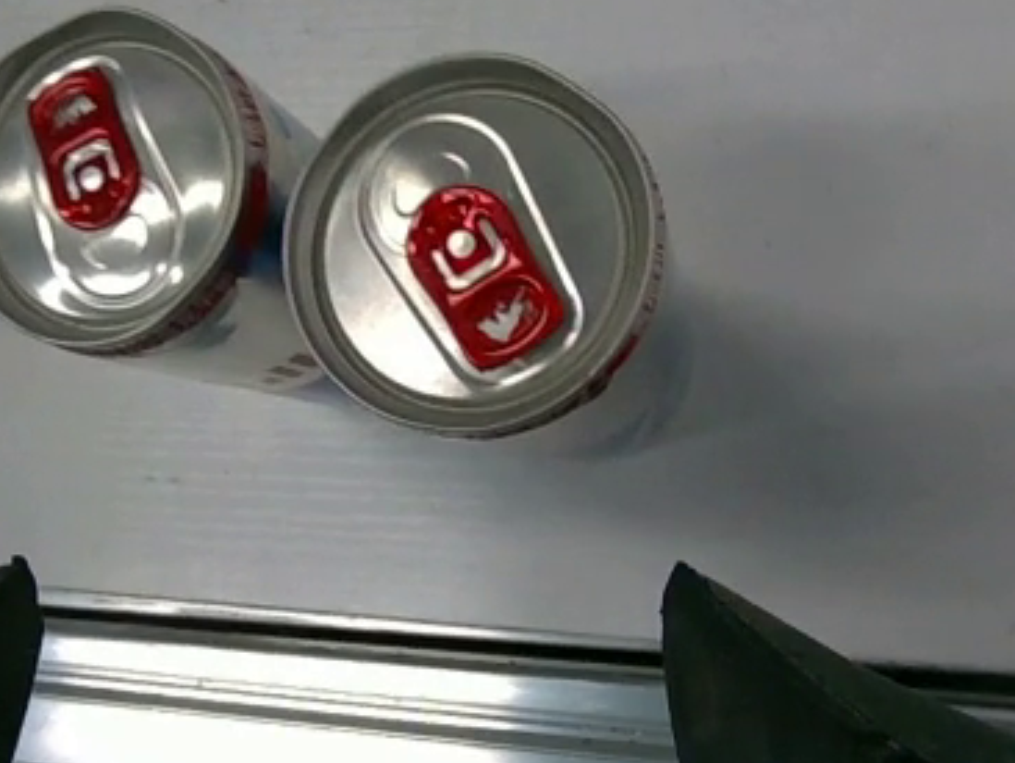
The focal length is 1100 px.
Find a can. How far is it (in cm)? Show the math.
Location: (126, 173)
Edge pixels: (135, 12), (135, 359)
Span in pixels = 359 - 12 = 347 px
Actual span ≈ 5.2 cm
Distance = focal length * actual span / span in pixels = 1100 * 5.2 / 347 = 16.5 cm
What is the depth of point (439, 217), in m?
0.14
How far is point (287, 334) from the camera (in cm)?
19.4
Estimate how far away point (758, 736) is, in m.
0.11
